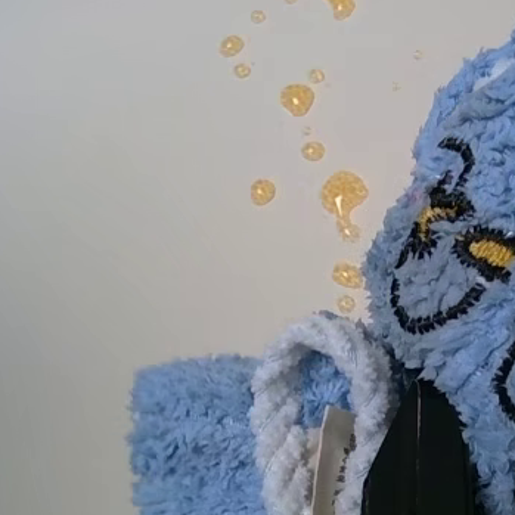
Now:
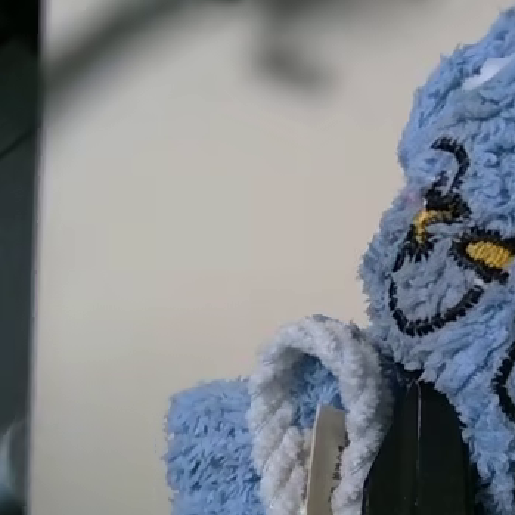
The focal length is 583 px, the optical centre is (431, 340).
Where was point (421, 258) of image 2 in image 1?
moved
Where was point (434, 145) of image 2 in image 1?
moved
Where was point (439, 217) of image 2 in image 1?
moved
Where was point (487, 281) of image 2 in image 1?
moved
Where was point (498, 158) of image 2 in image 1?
moved
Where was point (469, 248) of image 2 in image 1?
moved
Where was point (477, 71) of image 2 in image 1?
moved
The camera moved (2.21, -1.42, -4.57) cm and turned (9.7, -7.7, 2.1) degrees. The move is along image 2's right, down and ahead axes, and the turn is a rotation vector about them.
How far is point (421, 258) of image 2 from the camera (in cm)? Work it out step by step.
Match in image 1: it moved, so can't triangulate
Depth by eye ≈ 10.2 cm
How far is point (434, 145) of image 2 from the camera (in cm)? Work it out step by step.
Match in image 1: it moved, so can't triangulate
Depth by eye ≈ 10.3 cm
